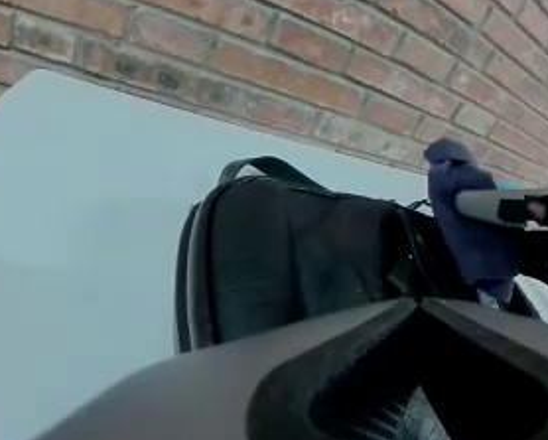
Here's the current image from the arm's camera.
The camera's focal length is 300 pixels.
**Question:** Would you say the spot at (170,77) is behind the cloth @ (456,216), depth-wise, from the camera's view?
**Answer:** Yes

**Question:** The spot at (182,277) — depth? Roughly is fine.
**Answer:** Roughly 161 mm

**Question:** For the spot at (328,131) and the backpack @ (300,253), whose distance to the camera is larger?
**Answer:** The spot at (328,131)

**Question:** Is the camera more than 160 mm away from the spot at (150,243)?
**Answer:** Yes

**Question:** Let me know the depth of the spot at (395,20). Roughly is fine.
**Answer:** Roughly 351 mm

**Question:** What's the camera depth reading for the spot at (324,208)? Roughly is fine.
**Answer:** Roughly 211 mm

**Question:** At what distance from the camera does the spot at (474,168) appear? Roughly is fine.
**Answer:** Roughly 232 mm

